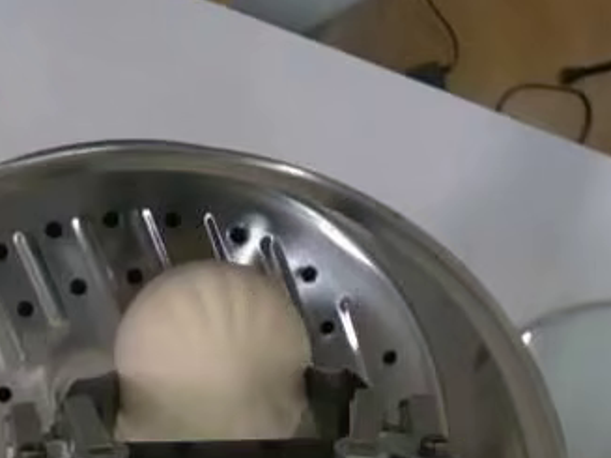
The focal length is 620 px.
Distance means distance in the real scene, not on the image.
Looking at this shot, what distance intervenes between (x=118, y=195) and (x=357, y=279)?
10.5 cm

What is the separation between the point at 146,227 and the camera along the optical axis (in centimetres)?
24.1

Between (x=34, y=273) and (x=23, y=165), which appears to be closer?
(x=23, y=165)

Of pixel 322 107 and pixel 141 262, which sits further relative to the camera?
pixel 322 107

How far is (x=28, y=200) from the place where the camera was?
0.222 meters

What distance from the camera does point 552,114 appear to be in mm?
1308

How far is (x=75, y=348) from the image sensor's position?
0.803 ft

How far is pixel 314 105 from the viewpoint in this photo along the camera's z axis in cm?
40.8

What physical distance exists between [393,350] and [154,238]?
0.377 feet

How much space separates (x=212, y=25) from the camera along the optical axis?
38.2 centimetres

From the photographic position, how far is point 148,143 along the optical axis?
0.567 ft

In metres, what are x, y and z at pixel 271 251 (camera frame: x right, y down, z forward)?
(-0.015, 0.009, 0.257)

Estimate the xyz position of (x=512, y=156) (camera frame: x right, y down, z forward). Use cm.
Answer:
(13.9, -4.9, 45.4)

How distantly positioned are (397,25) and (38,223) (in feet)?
3.488

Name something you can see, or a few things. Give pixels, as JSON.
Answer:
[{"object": "bun", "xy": [210, 348]}]

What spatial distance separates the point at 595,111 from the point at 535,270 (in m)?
0.986

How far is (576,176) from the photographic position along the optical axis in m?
0.472

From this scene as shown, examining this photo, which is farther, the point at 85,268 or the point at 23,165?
the point at 85,268
